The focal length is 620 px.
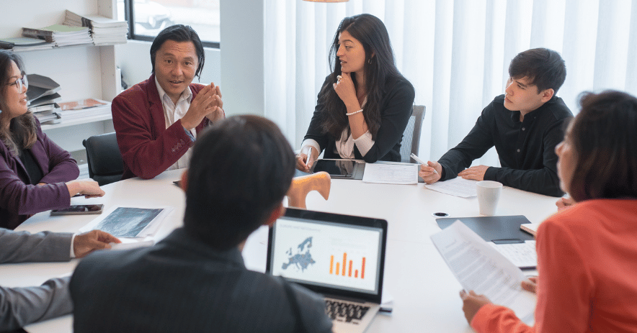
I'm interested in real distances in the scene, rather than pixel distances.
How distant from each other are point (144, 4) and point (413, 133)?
2.68 meters

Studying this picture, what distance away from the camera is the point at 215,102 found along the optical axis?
2356 mm

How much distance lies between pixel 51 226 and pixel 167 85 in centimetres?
86

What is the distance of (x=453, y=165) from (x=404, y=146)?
0.50 metres

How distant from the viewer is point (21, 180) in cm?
215

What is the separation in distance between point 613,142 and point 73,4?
145 inches

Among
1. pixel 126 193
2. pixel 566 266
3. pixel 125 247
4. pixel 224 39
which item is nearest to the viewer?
pixel 566 266

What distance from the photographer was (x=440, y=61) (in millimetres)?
3369

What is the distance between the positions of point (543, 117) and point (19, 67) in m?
1.95

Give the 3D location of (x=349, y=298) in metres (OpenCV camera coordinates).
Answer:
(0.07, 0.30, 1.41)

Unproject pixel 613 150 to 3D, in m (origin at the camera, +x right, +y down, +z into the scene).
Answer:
(0.54, -0.03, 1.16)

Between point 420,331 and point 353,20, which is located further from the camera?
point 353,20

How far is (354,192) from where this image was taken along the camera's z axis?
87.8 inches

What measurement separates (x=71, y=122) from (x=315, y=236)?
9.00ft

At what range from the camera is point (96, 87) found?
13.7ft

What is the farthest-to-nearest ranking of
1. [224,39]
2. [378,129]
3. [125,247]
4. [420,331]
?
1. [224,39]
2. [378,129]
3. [125,247]
4. [420,331]

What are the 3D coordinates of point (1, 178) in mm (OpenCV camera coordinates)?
(-1014, 37, 1967)

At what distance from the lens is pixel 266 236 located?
180 centimetres

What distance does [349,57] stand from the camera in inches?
111

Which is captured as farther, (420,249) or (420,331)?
(420,249)

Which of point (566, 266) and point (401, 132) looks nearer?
point (566, 266)

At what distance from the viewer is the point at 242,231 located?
0.89m

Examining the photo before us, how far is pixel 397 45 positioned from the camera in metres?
3.53
